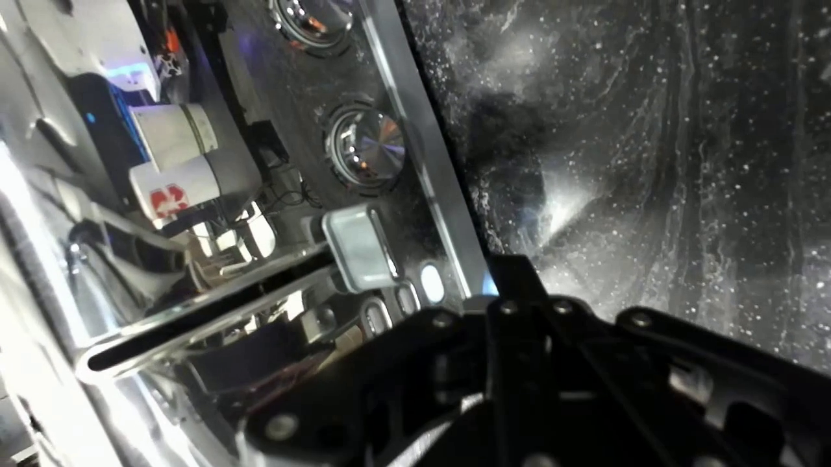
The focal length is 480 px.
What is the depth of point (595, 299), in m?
0.210
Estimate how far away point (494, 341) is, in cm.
10.4
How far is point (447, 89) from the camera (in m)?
0.219
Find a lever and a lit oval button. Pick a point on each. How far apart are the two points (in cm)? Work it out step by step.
Lever: at (359, 246), depth ≈ 16.5 cm
Lit oval button: at (432, 283), depth ≈ 20.7 cm
Offset across the image ≈ 3.1 cm
Depth offset = 20.7 - 16.5 = 4.2 cm
Total distance = √(offset across the image² + depth offset²) = √(3.1² + 4.2²) = 5.2 cm
